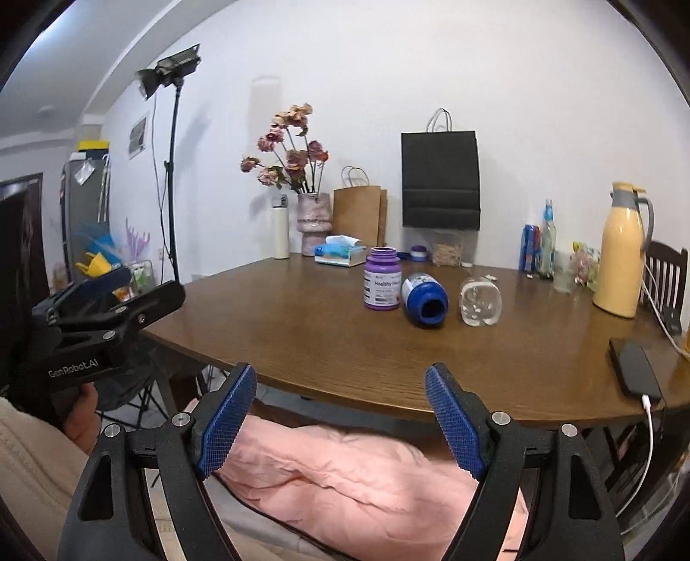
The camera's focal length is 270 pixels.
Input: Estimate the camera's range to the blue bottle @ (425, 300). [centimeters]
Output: Close to 34.0 centimeters.
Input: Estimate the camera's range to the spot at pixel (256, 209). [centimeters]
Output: Close to 112.9 centimeters.
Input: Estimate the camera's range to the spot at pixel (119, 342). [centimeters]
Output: Close to 8.7 centimeters.
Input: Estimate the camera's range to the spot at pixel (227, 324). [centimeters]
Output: Close to 38.1 centimeters.
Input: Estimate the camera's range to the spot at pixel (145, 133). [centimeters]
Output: Close to 130.3 centimeters.
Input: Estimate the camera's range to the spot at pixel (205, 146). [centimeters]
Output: Close to 114.8 centimeters.
